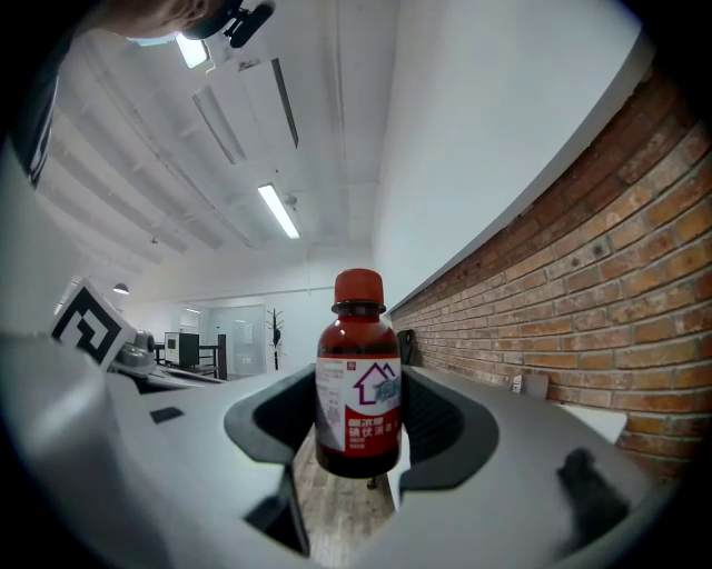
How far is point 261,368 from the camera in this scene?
302.6 cm

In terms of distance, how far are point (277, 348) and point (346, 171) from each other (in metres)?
3.30

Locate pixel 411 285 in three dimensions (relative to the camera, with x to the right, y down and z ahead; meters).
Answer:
(0.467, 0.011, 1.468)

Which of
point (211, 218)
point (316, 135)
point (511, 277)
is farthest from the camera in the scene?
point (211, 218)

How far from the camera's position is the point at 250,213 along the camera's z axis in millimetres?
2782

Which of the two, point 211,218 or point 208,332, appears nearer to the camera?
point 211,218

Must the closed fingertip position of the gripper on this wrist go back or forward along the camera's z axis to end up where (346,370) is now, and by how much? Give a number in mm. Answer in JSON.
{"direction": "back", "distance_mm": 21}

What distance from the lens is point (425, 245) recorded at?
3.552 ft

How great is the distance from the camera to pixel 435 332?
52.03 inches

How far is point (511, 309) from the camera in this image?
22.15 inches

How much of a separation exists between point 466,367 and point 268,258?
4106mm

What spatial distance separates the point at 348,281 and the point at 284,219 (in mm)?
2837

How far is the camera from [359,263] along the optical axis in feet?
12.19

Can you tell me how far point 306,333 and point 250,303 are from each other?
4.915ft

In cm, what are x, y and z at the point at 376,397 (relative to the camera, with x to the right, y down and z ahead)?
(1.0, 6.5, 8.5)

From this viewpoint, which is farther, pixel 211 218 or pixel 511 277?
pixel 211 218

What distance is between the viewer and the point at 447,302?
1108mm

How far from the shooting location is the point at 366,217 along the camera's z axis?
3052mm

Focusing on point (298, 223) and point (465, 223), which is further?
point (298, 223)

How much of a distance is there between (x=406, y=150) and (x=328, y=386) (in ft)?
5.16

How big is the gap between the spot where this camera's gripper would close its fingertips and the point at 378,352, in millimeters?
28

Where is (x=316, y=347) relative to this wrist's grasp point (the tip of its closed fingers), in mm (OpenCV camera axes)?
(-829, 1202, 3037)

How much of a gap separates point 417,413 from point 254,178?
3.11 meters

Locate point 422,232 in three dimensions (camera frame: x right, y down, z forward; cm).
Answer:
(44.6, -36.1, 111.7)

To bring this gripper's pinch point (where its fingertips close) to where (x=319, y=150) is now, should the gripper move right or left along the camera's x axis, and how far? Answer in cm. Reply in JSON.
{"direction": "left", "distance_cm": 49.8}

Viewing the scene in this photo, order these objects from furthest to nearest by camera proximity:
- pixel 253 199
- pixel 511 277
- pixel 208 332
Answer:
pixel 208 332, pixel 253 199, pixel 511 277

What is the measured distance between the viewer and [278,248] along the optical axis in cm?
375.1
